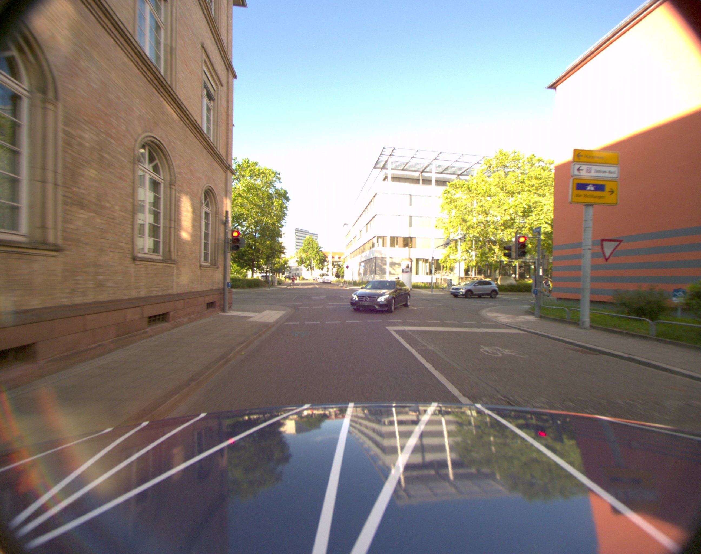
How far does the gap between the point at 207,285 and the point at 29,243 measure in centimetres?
547

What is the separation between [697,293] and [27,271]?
502 inches

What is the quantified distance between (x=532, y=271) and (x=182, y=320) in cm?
5796

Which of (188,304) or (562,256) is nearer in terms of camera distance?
(188,304)

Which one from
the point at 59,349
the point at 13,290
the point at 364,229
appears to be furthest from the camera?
the point at 364,229

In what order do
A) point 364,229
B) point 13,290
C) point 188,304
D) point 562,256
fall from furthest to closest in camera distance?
point 364,229 > point 562,256 > point 188,304 > point 13,290

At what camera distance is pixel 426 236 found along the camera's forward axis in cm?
4424

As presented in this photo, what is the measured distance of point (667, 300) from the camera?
7.47 metres

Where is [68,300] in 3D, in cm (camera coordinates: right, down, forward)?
(-435, 32, 378)

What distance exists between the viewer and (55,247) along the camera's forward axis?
3569 mm

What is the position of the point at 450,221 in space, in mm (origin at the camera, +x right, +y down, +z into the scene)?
(13143, -7768, 32657)

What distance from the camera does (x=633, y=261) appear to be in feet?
33.0

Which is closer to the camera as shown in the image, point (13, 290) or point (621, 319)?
point (13, 290)

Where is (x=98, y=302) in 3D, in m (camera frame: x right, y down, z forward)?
(-4.41, 0.40, 4.28)

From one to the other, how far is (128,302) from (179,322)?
1896 mm

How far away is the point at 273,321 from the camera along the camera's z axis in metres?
9.31

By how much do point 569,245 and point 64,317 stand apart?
17950mm

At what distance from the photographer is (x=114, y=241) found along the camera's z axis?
462 centimetres

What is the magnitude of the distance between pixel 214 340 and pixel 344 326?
3891mm

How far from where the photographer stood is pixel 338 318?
9972 mm

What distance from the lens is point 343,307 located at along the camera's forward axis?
13243 mm

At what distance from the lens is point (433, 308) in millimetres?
13387

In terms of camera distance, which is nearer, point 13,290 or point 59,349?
point 13,290
